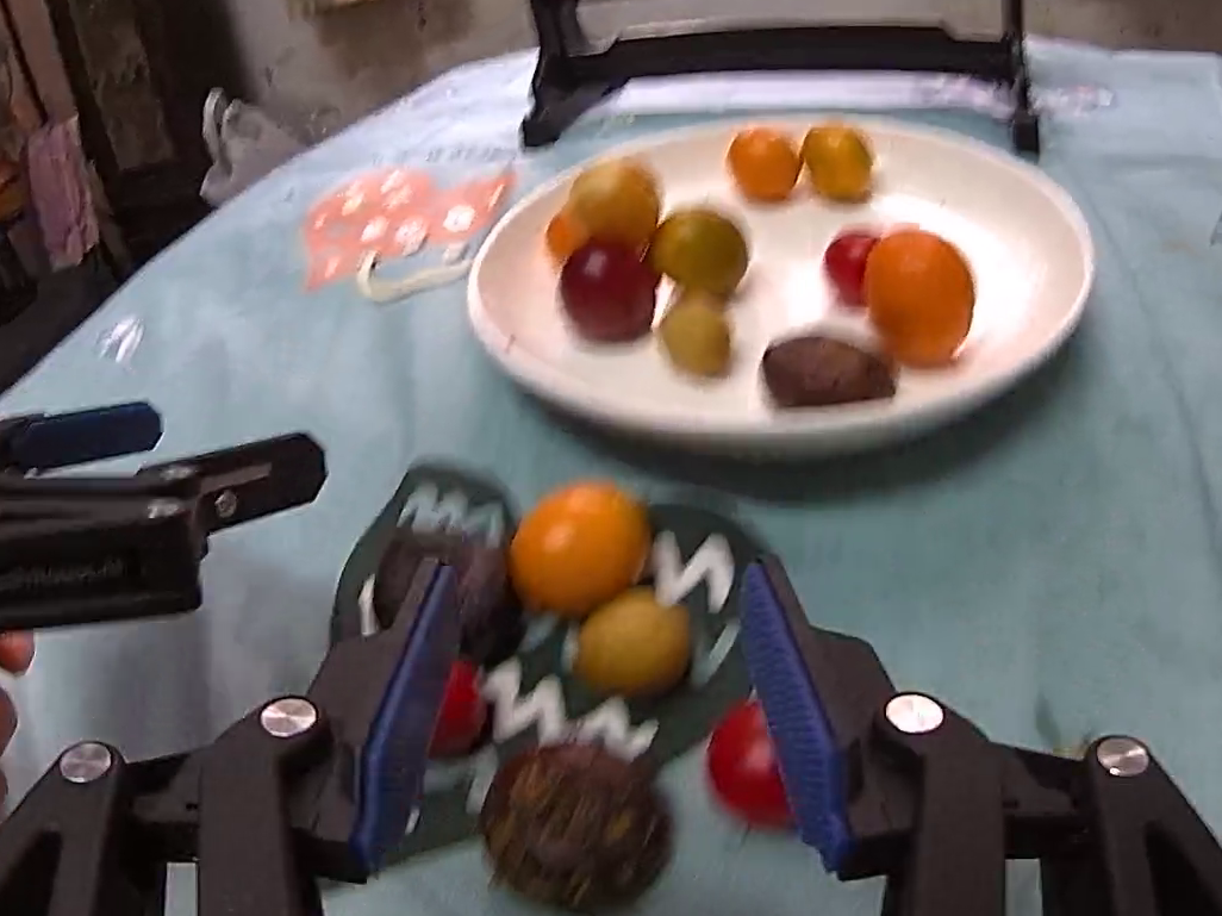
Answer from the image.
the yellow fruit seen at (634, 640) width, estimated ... 3 cm
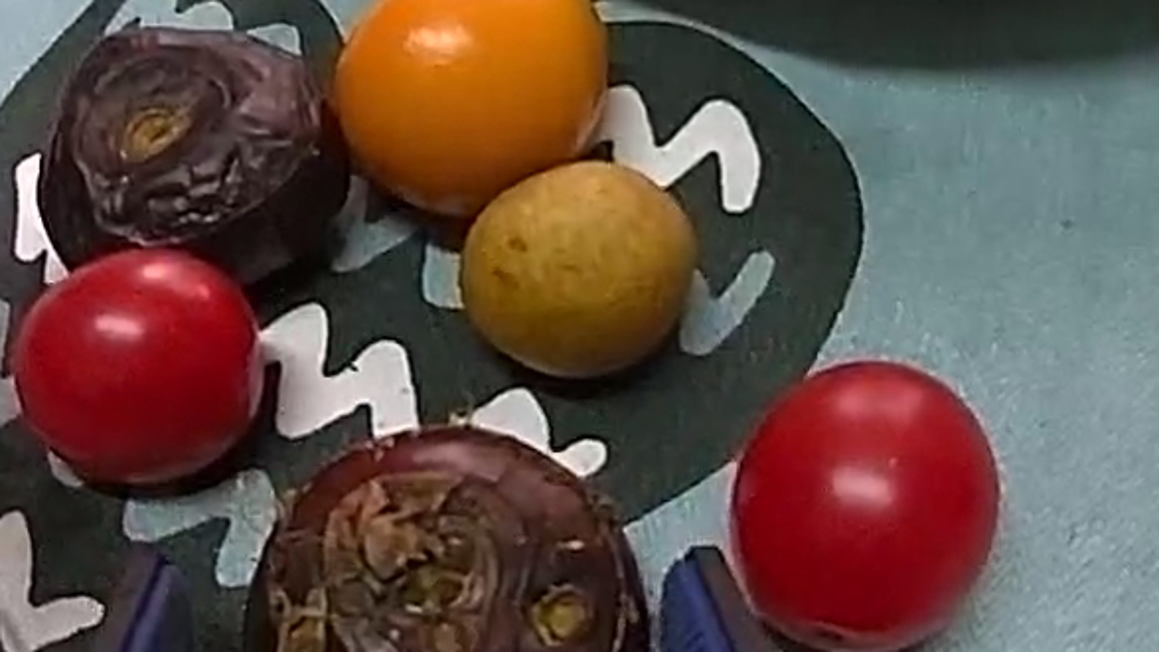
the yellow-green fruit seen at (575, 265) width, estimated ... 3 cm
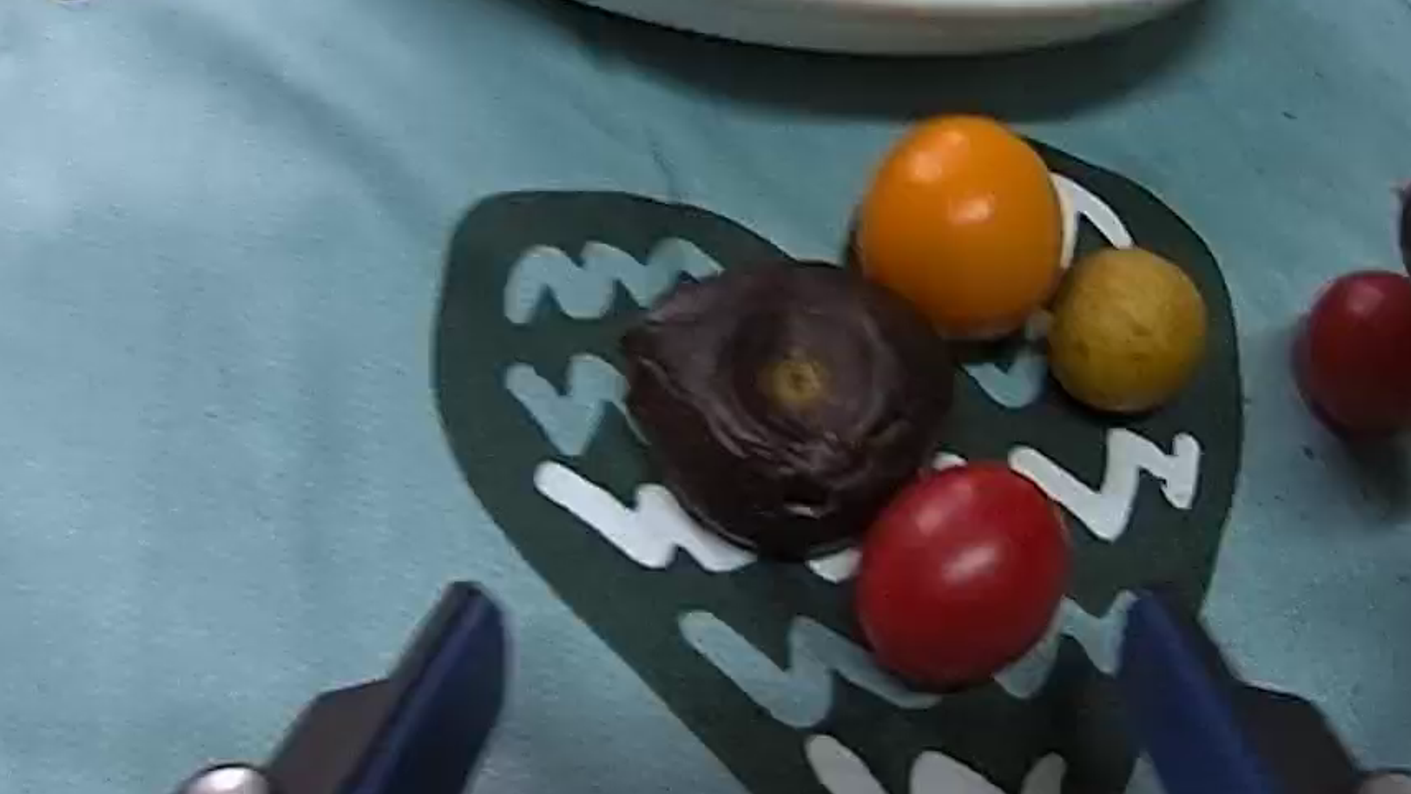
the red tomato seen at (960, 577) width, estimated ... 3 cm
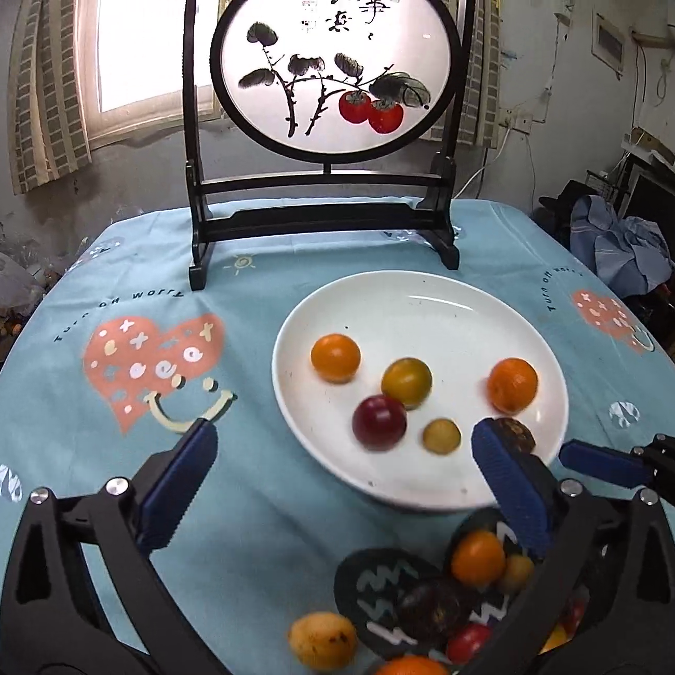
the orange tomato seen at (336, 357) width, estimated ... 4 cm
